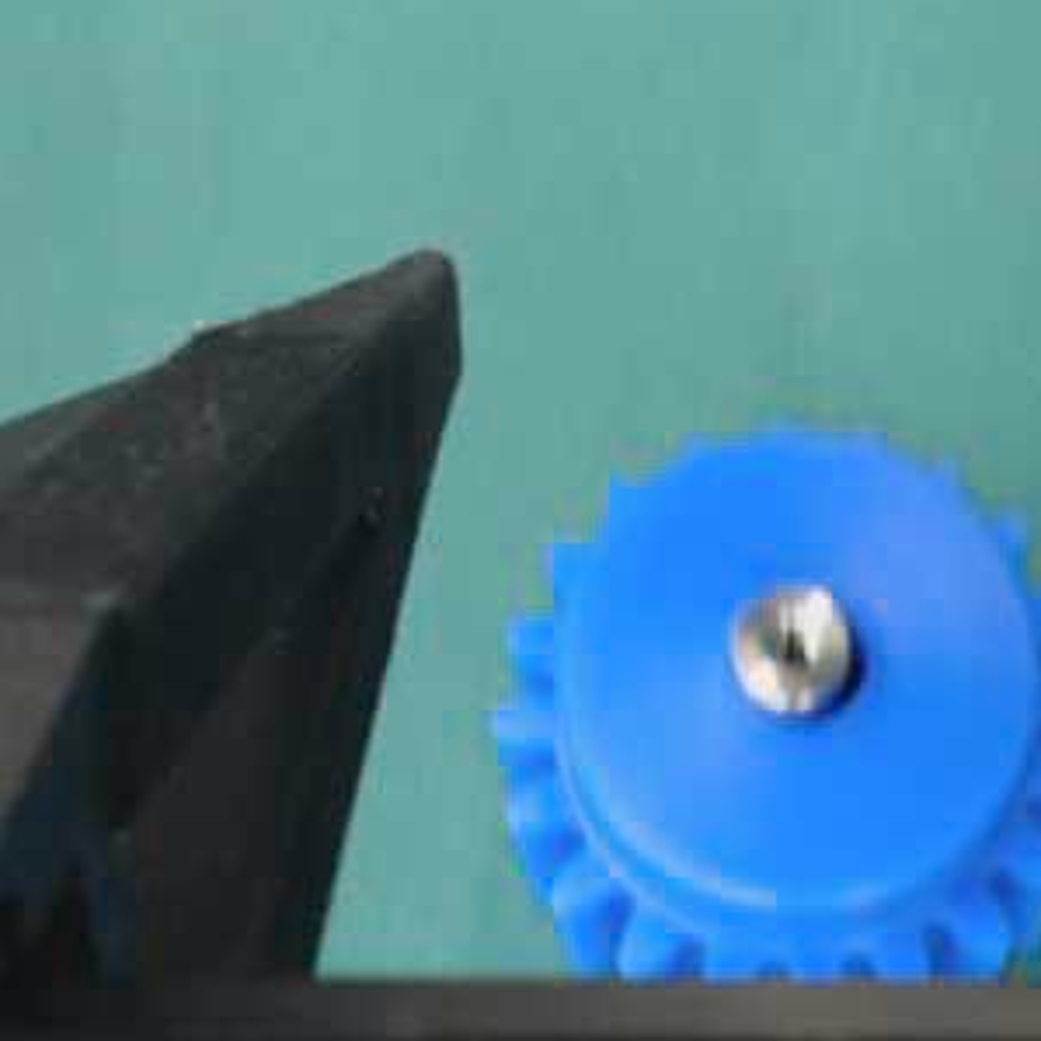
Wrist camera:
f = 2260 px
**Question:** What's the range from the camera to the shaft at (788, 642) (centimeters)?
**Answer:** It's 22.4 cm away.

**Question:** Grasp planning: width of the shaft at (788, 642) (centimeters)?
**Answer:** I'd say 1.2 cm.

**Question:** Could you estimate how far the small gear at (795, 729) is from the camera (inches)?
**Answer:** I'd say 8.8 in.

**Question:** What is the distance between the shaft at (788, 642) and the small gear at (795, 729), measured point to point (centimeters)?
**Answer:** Just about 0.9 cm.

